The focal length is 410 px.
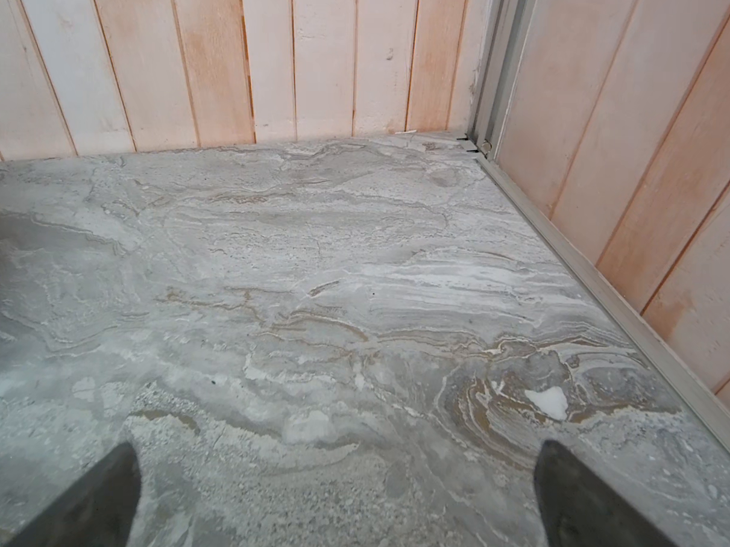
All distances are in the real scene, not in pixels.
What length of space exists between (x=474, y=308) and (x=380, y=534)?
14.2cm

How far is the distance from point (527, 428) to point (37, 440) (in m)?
0.248

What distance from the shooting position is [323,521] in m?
0.186

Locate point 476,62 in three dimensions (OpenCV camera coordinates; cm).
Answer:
(13.2, -23.8, 47.4)

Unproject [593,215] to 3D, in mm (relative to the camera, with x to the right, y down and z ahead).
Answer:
(212, -53, 391)

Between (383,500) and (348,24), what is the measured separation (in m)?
0.416

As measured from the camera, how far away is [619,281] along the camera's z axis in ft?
1.235

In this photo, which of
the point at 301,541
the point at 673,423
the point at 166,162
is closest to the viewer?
the point at 301,541

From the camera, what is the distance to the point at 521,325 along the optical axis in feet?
0.893

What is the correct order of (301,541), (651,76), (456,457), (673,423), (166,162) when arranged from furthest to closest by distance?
1. (166,162)
2. (651,76)
3. (673,423)
4. (456,457)
5. (301,541)

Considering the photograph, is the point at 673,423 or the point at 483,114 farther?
the point at 483,114

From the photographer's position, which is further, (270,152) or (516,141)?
(516,141)

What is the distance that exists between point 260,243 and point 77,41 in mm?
288

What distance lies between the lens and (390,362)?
0.246 m

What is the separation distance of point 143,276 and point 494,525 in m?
0.252

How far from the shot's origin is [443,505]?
19.5 centimetres

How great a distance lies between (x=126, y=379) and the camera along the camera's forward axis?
0.225 meters

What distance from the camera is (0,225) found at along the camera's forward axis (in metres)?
0.308

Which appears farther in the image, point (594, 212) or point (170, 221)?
point (594, 212)

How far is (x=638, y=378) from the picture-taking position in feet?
0.823

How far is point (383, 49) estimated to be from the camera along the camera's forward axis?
44.2cm

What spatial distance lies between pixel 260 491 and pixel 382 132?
0.409 m

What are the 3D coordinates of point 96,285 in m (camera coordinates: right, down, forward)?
(-0.188, 0.007, 0.272)
